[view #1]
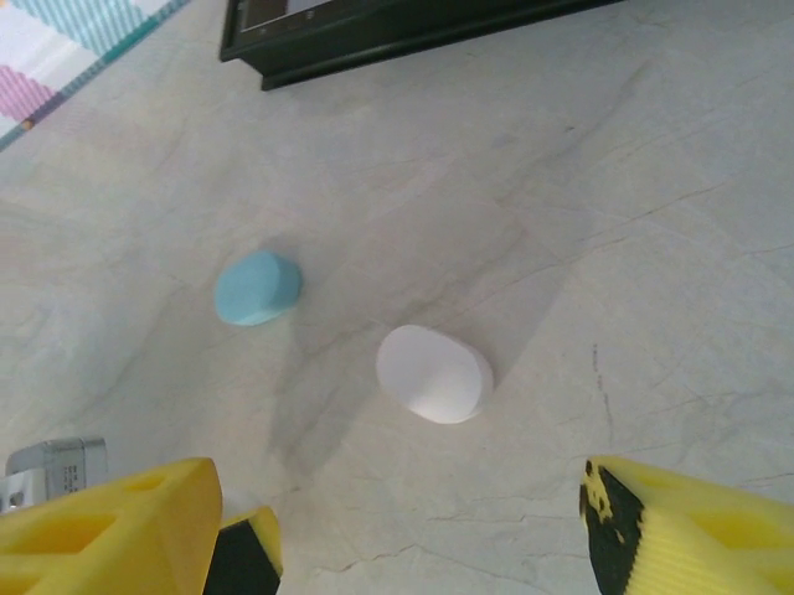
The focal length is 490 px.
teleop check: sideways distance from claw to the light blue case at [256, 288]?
left 87 mm
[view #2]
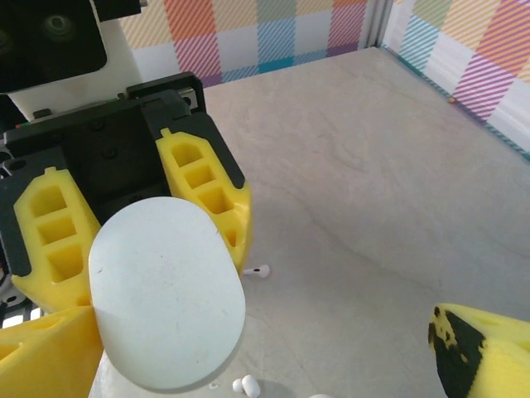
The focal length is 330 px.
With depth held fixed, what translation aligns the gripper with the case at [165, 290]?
left 28 mm; up 11 mm
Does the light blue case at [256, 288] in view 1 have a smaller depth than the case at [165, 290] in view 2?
no
